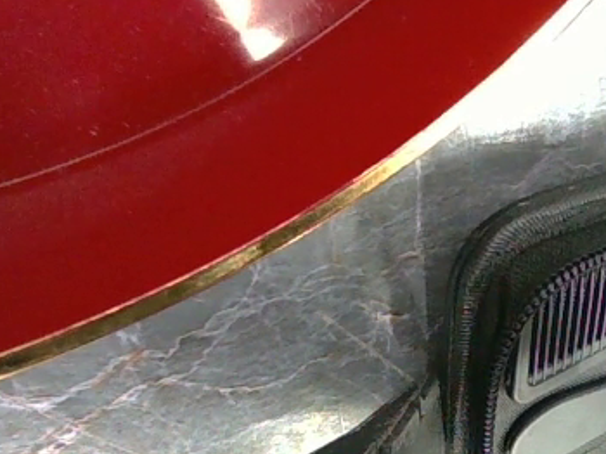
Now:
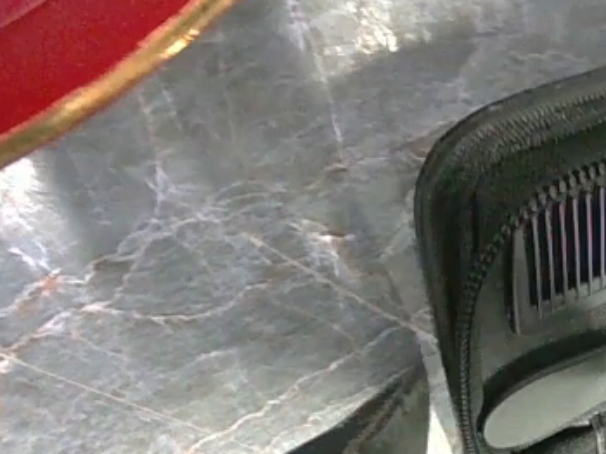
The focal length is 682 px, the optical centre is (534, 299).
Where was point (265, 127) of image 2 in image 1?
[360, 217]
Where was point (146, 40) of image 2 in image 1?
[358, 177]
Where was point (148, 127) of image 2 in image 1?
hidden
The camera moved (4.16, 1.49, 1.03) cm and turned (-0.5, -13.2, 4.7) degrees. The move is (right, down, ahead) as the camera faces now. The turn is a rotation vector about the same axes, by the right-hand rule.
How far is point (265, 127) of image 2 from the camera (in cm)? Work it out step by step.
In image 1: (360, 217)
Lens distortion: small
With the camera's turn undone = (360, 217) rotated by (0.5, 13.2, -4.7) degrees = (514, 221)
Shift in x = 514 - 265 = 249 px
Pixels from centre = 514 - 534 = -20 px
Depth = (focal length · move right - pixels from centre · move ahead) / shift = (682 · 4.16 - (-20) · 1.03) / 249 = (2837.12 - (-20.6)) / 249 = 2857.72 / 249 = 11.5 cm
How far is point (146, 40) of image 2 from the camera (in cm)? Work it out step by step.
In image 1: (358, 177)
Lens distortion: too large to triangulate
Estimated depth ≈ 7.8 cm
